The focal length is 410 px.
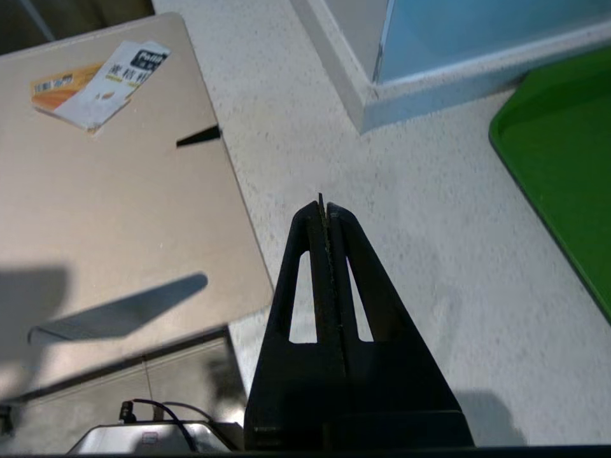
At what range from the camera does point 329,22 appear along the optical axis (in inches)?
16.51

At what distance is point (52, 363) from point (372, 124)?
35.6 cm

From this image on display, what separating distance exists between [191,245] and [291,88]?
0.20 metres

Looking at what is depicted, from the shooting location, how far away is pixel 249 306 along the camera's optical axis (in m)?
0.34

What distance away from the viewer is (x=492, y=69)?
400 millimetres

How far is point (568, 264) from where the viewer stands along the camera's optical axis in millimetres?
364

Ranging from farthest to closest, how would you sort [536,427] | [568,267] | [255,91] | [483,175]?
[255,91]
[483,175]
[568,267]
[536,427]

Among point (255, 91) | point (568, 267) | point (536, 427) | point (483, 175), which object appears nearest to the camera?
point (536, 427)

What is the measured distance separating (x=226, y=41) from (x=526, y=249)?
38.4cm

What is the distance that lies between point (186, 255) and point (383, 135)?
0.738 ft

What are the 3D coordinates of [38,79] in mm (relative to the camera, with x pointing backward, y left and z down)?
(-445, 302, -169)

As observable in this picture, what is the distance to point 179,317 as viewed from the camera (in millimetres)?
339

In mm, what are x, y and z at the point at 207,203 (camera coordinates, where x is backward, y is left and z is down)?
(-383, 94, -25)

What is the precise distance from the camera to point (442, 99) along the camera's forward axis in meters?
0.41

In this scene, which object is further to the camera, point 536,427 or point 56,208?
point 56,208

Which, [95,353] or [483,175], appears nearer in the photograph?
[95,353]

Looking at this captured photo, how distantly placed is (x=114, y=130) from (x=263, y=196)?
177mm

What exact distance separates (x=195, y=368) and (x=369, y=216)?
92.7 centimetres

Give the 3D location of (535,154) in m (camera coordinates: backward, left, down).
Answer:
(-0.408, -0.220, -0.072)

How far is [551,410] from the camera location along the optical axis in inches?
12.43

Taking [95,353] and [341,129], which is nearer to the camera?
[95,353]

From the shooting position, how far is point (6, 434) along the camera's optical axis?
41.34 inches

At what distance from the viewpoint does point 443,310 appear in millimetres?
346
